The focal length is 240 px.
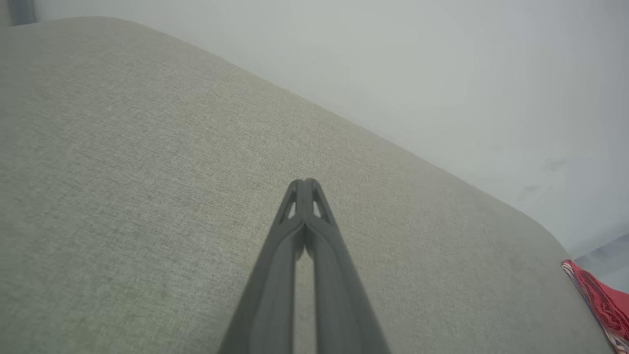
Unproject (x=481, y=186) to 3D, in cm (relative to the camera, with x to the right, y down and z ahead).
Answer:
(51.6, 5.6, 73.4)

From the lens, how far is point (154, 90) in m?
0.262

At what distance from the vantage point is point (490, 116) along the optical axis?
0.606m

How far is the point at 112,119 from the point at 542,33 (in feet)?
2.514

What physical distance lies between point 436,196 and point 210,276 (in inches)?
13.42

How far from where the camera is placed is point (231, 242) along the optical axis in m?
0.181

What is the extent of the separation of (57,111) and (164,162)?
0.328 ft

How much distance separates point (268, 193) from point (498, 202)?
1.753ft

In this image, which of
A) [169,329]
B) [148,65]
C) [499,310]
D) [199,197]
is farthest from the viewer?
[148,65]

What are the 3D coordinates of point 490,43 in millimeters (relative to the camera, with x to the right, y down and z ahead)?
(385, -273, 511)

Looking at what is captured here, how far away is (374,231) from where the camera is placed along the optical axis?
0.254m

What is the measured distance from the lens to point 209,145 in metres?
0.237

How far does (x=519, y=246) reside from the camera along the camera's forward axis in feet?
1.277

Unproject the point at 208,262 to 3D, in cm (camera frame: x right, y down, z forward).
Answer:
(-7.4, 6.5, 16.5)

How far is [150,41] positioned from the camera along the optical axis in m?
0.349

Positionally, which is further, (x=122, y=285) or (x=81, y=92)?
(x=81, y=92)

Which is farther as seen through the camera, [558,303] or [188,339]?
[558,303]

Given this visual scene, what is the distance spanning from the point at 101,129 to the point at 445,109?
66.6cm

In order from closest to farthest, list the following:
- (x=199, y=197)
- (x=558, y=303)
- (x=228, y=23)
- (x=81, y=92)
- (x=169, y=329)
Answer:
(x=169, y=329), (x=199, y=197), (x=81, y=92), (x=558, y=303), (x=228, y=23)

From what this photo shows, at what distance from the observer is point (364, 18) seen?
50.5cm

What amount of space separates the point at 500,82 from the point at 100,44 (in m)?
0.761

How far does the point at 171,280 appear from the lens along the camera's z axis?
0.490ft

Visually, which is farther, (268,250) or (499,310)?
(499,310)
